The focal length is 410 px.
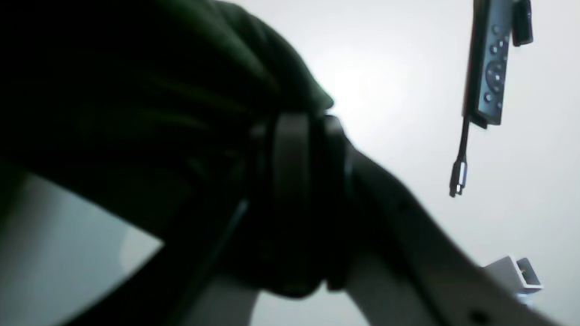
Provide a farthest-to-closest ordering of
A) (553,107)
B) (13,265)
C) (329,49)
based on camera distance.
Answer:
1. (553,107)
2. (329,49)
3. (13,265)

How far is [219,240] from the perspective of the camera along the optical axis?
74mm

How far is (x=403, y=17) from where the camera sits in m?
0.31

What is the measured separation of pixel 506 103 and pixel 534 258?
6.14 inches

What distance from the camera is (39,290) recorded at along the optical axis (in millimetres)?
178

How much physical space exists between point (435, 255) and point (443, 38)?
12.35 inches

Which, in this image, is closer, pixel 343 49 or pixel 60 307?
pixel 60 307

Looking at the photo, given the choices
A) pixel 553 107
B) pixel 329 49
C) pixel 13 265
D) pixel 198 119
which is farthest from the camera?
pixel 553 107

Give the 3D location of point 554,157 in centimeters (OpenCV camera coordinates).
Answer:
(28.1, -0.6, 42.0)

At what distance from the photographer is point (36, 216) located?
179 millimetres

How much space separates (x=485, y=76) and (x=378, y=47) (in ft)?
0.39

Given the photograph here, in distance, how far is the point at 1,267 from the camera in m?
0.17

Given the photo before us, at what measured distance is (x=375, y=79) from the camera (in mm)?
289

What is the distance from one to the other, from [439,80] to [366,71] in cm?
8.1

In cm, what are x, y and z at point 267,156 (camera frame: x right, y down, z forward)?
(-0.5, -0.1, 9.4)

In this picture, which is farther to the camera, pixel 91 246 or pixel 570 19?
pixel 570 19

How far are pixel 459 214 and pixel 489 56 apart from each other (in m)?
0.14

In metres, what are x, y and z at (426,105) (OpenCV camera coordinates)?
(0.107, -0.045, 0.318)

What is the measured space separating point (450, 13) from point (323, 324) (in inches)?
10.64

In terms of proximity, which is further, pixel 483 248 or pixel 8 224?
pixel 483 248

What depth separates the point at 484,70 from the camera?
0.35m

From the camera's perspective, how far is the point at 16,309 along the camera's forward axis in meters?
0.17

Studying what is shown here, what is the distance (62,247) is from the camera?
0.603 feet
